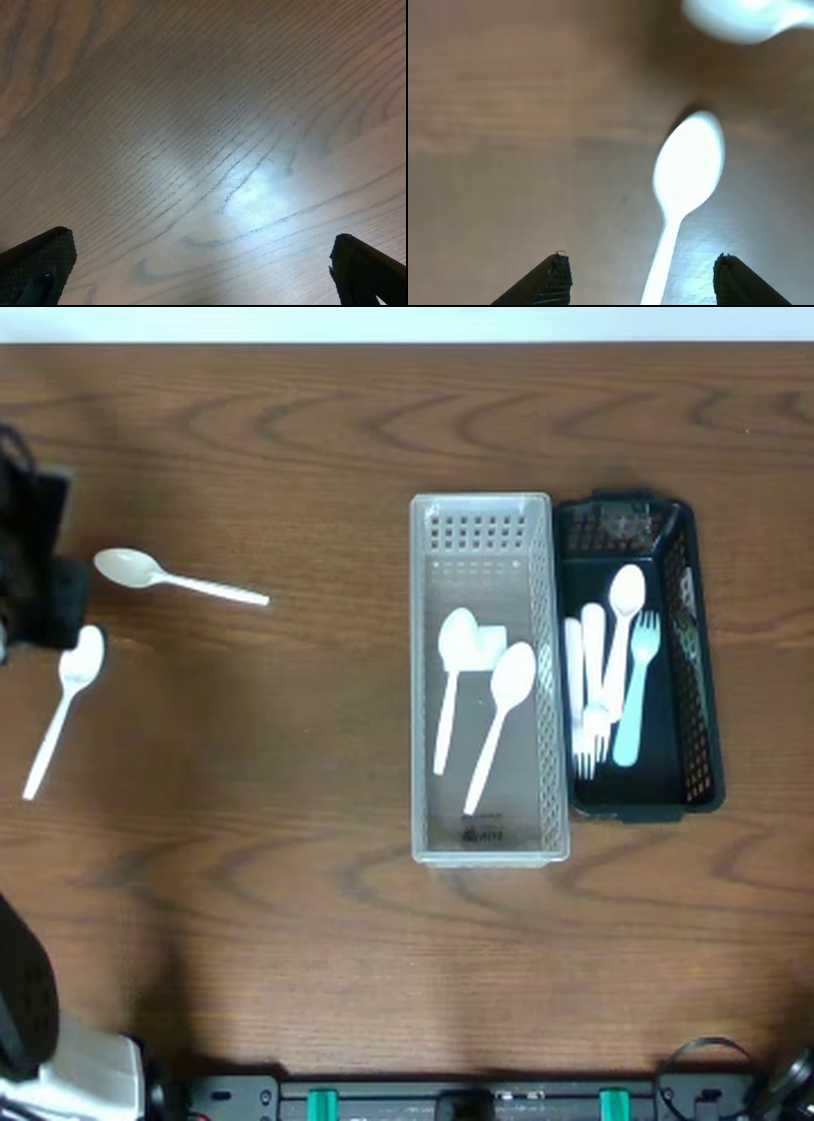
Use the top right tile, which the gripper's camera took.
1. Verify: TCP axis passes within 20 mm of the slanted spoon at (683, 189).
no
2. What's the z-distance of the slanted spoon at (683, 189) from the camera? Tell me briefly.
222 mm or so.
